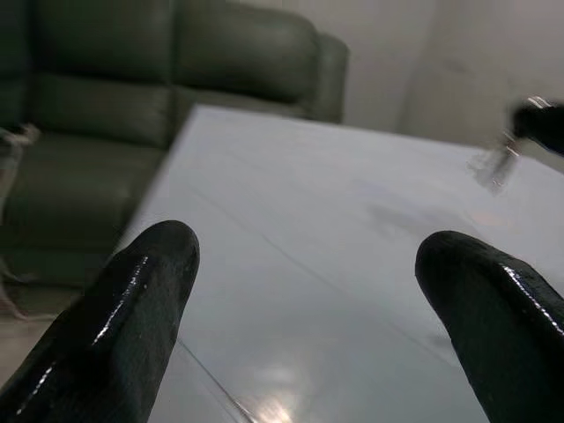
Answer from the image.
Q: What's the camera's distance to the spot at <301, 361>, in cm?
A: about 19.6 centimeters
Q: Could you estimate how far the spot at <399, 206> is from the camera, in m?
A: about 0.418 meters
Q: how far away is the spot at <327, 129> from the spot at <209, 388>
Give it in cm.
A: about 68.2 centimeters
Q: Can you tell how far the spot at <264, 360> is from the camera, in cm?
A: about 19.1 centimeters
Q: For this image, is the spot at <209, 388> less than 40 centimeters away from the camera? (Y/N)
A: Y
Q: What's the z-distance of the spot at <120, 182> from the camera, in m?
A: about 0.878 meters
